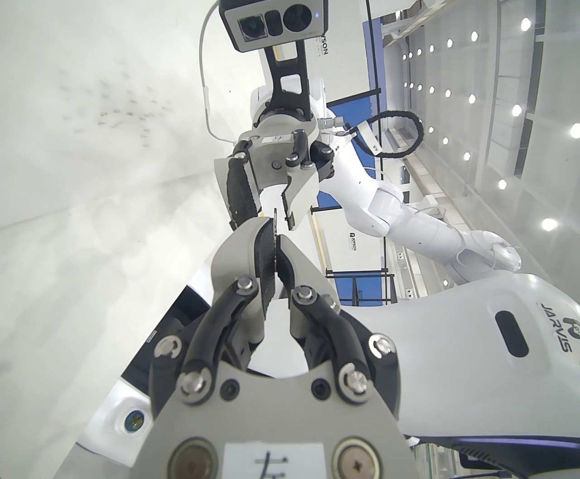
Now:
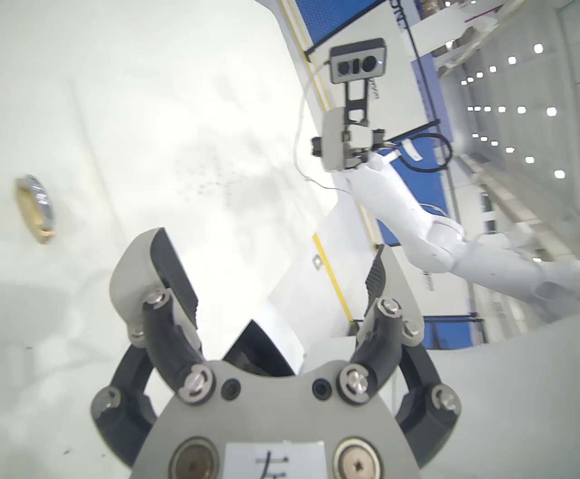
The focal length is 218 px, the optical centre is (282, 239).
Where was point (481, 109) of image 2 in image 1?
[415, 86]
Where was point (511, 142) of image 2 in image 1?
[433, 123]
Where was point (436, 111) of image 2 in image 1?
[378, 80]
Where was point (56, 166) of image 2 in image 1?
out of view
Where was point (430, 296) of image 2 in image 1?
[352, 255]
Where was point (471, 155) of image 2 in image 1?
[399, 130]
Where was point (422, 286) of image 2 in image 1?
[348, 246]
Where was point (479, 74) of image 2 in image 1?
[419, 51]
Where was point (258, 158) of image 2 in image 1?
[191, 89]
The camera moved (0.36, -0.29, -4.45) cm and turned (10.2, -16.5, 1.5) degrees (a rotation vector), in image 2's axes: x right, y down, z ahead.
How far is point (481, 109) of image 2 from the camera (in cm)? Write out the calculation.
Same point in image 1: (415, 86)
Lens distortion: too large to triangulate
Estimated depth ≈ 446.3 cm
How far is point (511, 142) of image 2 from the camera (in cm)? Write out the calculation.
Same point in image 1: (433, 123)
Lens distortion: too large to triangulate
Estimated depth ≈ 426.7 cm
